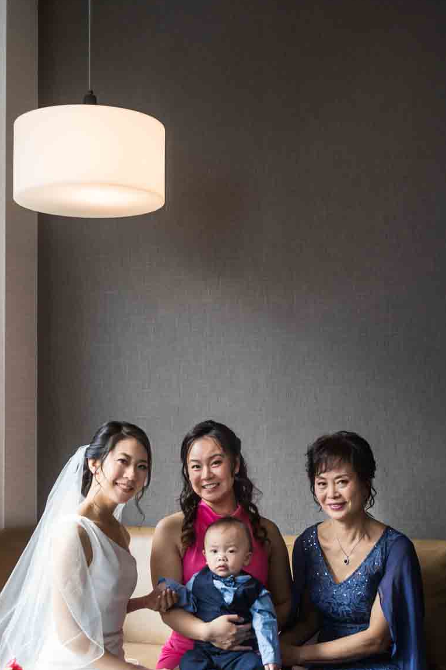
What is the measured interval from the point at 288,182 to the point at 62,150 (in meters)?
1.11

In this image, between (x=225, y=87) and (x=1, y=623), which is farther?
(x=225, y=87)

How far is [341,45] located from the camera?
3821 millimetres

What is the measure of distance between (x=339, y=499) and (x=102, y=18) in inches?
90.6

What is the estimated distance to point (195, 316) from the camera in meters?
3.90

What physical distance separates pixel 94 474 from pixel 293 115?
1669mm

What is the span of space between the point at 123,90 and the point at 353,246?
1.18 m

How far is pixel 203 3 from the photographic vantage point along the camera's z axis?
402cm

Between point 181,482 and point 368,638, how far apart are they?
46.7 inches

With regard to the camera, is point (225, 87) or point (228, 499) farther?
point (225, 87)

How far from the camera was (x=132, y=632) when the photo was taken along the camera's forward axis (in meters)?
3.55

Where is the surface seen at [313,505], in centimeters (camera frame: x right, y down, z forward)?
(34, 64, 366)

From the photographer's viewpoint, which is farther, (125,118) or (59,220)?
(59,220)

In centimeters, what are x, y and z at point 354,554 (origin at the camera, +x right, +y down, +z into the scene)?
(41, 69, 303)

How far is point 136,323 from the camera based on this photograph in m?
3.99

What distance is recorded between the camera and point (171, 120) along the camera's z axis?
4.03 m

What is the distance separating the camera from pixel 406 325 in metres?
3.63

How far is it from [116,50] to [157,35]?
0.19 metres

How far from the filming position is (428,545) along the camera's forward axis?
3336mm

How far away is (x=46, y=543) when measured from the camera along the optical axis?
2.88 metres

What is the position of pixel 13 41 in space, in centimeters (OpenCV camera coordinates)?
(-84, -117, 402)
